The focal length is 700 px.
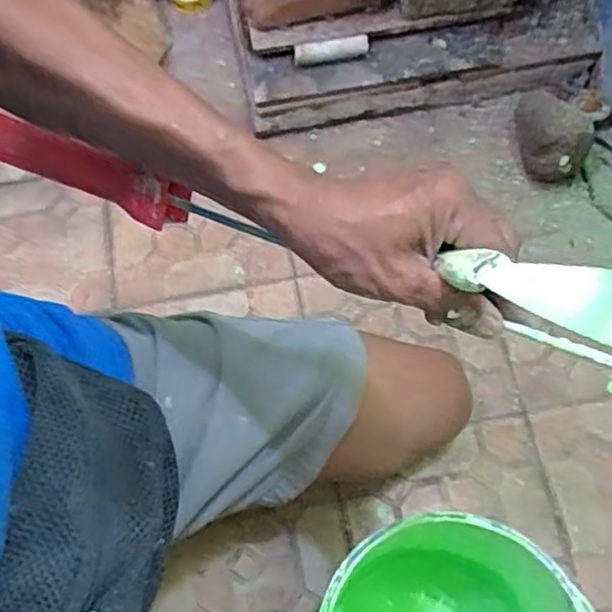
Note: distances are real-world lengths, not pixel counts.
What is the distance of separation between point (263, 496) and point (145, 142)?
29.2 centimetres

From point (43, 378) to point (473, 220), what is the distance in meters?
0.230

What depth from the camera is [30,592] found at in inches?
12.20

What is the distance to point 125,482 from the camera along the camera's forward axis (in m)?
0.346

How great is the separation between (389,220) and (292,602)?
0.425 metres

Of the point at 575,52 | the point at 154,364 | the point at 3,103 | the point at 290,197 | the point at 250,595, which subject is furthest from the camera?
the point at 575,52

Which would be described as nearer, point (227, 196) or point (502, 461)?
point (227, 196)

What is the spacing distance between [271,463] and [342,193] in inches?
9.27

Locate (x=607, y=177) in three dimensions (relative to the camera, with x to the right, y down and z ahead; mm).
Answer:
(345, -142, 845)

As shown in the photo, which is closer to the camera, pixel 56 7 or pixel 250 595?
pixel 56 7

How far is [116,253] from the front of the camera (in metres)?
0.815

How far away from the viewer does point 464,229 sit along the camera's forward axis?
347mm

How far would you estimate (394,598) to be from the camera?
60.3cm

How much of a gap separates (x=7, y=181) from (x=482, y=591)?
0.717m

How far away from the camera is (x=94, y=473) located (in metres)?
0.340

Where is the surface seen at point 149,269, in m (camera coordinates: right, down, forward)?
(-0.179, -0.038, 0.809)

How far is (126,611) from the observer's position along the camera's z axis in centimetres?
33.4

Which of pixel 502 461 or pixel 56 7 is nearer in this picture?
pixel 56 7

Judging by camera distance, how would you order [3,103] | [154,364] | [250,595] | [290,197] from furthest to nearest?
[250,595], [154,364], [3,103], [290,197]

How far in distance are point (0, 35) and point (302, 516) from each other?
0.472 m

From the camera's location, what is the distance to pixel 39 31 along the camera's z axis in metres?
0.358

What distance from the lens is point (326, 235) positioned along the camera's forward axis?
345mm

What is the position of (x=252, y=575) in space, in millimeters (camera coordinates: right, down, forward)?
(-51, 256, 635)
